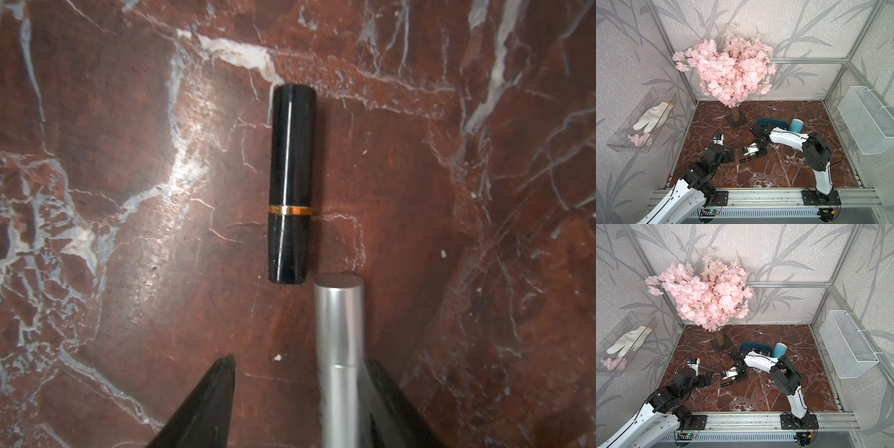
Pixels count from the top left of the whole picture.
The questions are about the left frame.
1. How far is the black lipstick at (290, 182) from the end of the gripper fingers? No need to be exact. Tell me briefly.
Around 7 cm to the black lipstick at (290, 182).
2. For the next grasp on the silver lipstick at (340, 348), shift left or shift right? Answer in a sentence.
I'd say right.
